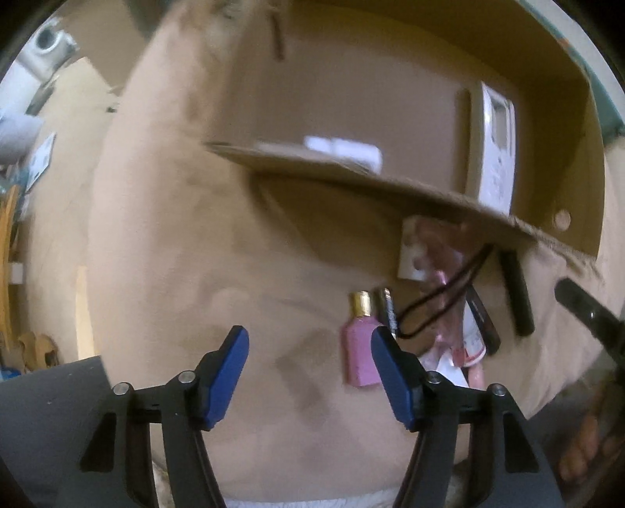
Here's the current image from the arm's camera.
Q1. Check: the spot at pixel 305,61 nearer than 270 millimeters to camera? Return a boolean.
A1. True

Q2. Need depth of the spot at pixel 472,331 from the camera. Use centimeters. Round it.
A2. Estimated at 14 centimeters.

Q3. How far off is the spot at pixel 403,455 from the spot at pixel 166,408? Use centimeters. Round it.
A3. Straight line: 19 centimeters.

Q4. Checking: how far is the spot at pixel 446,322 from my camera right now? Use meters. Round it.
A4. Close to 0.14 meters.

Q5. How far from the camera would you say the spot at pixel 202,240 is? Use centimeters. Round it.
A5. It's about 14 centimeters away.

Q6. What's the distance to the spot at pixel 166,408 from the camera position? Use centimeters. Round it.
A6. Close to 6 centimeters.

